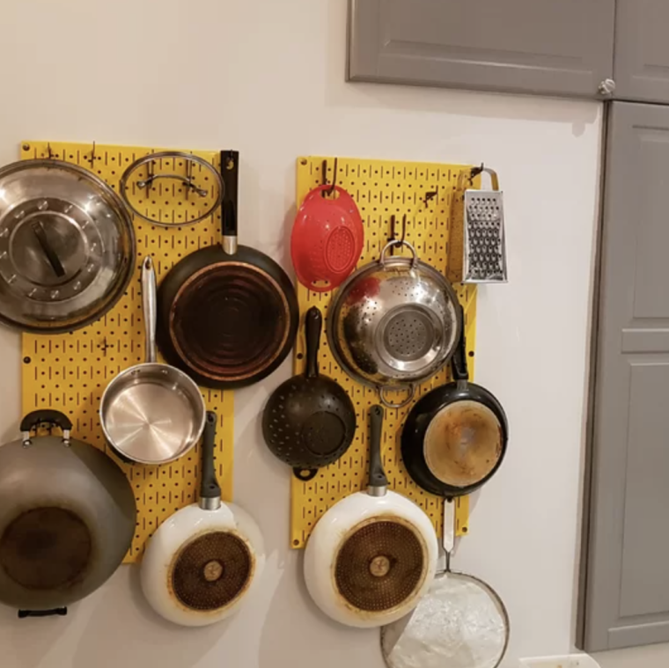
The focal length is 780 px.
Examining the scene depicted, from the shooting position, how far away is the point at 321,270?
4.94 feet

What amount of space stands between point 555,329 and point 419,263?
0.38 meters

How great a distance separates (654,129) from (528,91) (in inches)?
12.5

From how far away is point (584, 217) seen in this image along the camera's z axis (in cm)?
177

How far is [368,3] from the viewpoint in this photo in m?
1.53

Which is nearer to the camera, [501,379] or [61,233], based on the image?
[61,233]

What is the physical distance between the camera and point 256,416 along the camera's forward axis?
5.23 feet

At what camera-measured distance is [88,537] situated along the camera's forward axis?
4.56 feet

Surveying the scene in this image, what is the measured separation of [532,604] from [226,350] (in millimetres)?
949

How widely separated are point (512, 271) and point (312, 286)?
47cm

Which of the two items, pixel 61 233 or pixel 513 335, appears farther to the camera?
pixel 513 335

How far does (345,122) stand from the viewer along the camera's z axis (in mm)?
1592

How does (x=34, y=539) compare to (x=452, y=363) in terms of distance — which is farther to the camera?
(x=452, y=363)

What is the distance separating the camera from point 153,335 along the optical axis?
1.45 meters

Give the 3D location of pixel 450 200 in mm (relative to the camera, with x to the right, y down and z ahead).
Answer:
(246, -285, 1663)

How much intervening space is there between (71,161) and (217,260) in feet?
1.07

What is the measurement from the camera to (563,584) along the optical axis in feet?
6.05

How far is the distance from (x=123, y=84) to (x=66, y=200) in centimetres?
25

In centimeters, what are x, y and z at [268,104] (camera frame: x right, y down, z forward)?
(-13, -46, 154)

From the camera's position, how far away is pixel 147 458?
1.46 m

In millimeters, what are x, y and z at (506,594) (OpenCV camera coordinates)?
(395, 599, 1805)
